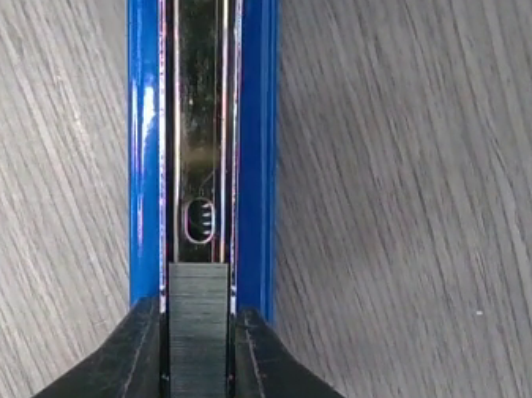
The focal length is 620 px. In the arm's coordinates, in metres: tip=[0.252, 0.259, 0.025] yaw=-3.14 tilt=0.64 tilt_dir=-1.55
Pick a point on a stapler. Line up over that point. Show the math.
Stapler: pixel (194, 101)
Spot straight below the gripper: (197, 317)
Gap right in the picture ≈ 0.000 m
Gap up in the picture ≈ 0.050 m
Picture right, in the arm's axes = (cos(yaw), sin(yaw)) = (cos(-3.14), sin(-3.14)) = (-1.000, -0.002)
Picture up, in the arm's axes = (-sin(yaw), cos(yaw)) = (0.002, -1.000)
Move = gap right * picture right + gap up * picture up = 0.000 * (-1.000, -0.002) + 0.050 * (0.002, -1.000) = (0.000, -0.050) m
New position = tip + move = (0.252, 0.259) + (0.000, -0.050) = (0.252, 0.209) m
Length of the move = sqrt(0.000^2 + (-0.050)^2) = 0.050 m
Lined up to begin with (within 0.02 m)? 0.050 >= 0.02, so no
